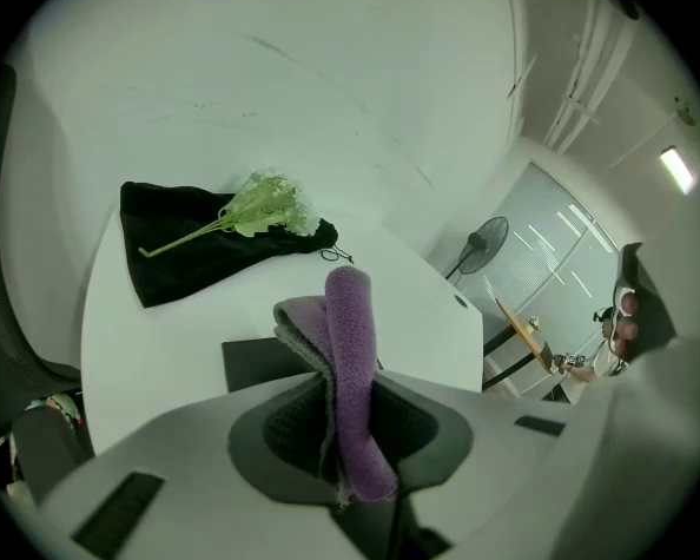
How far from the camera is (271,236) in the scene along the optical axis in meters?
0.256

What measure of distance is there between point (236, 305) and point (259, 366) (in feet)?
0.248

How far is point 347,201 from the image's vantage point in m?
0.587

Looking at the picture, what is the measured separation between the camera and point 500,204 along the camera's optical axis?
5.515 feet

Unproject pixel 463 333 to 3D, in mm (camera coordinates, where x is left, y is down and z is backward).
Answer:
(-292, 134, -402)

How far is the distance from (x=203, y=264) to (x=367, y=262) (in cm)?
32.3

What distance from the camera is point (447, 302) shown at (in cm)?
50.4

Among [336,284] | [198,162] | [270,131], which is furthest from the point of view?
[270,131]

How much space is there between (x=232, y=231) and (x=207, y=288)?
0.109 metres

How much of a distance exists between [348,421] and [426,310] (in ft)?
1.130

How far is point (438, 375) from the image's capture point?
23.9 cm

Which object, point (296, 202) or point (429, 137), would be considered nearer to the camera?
point (296, 202)

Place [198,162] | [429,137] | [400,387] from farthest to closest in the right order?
[429,137] > [198,162] > [400,387]

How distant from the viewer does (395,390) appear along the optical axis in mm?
77

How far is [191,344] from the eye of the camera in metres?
0.114

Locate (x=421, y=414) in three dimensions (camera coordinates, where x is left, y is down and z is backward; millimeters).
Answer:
(-29, 54, -59)

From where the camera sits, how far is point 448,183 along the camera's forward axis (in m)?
1.024

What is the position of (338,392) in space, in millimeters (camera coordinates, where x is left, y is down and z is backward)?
(6, 63, -90)

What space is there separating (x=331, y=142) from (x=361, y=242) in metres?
0.278

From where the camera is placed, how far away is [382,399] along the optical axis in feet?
0.272

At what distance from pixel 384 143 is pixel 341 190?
0.213 metres

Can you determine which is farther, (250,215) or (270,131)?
(270,131)

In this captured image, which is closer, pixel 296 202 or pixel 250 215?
pixel 250 215
